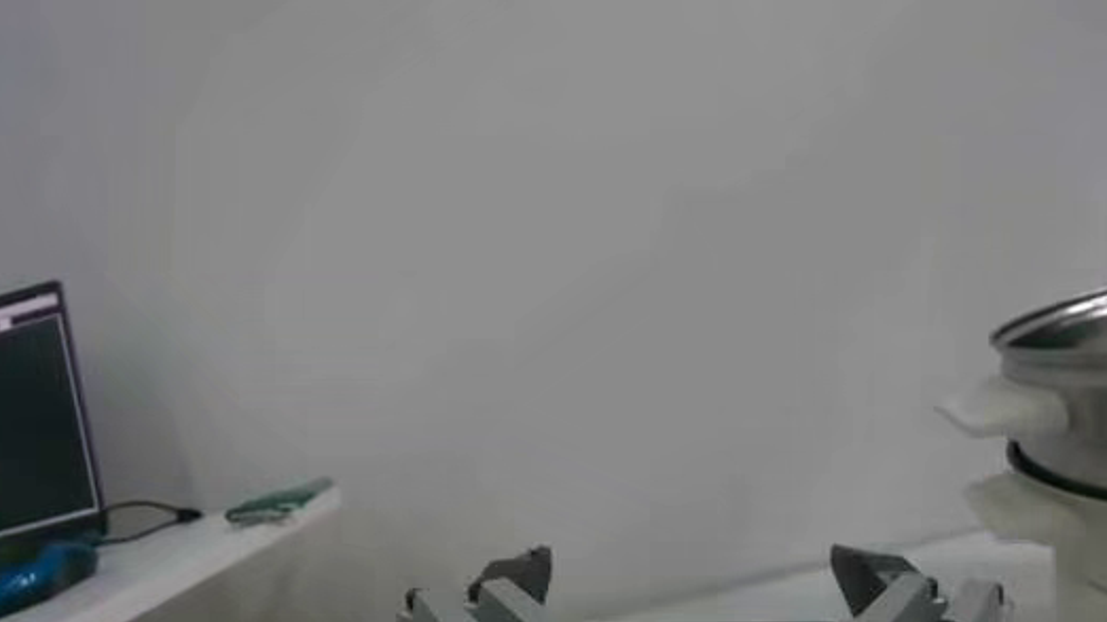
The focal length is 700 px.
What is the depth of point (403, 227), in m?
0.686
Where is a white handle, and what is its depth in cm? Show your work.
Position in the image: (1004, 409)
Edge pixels: (938, 404), (1065, 411)
Size in pixels = sqrt((1065 - 938)^2 + (411 - 404)^2) = 127 px
Actual size: about 6.8 cm
Distance from the camera = focal length * actual size / size in pixels = 700 * 6.8 / 127 = 37.5 cm
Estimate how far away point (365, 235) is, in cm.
69.0
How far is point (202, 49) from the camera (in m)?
0.677
